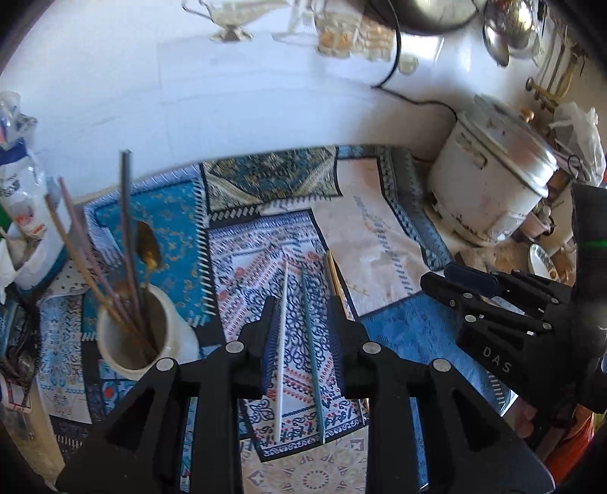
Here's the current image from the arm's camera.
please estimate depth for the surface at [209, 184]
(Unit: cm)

around 36.9 cm

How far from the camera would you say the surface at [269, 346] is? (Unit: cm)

around 8.8 cm

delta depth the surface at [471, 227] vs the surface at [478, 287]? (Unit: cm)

around 22.0 cm

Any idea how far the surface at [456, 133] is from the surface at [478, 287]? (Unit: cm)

around 34.5 cm

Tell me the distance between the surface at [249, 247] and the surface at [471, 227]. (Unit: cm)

around 40.7 cm

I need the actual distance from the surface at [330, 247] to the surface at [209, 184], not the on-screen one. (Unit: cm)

around 23.0 cm

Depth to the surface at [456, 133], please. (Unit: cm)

around 33.7 cm

